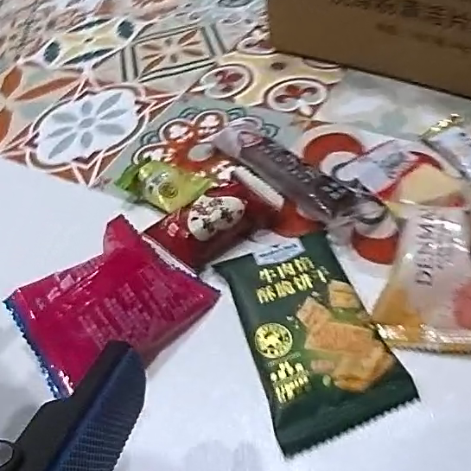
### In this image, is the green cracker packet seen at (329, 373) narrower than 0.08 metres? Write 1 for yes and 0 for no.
1

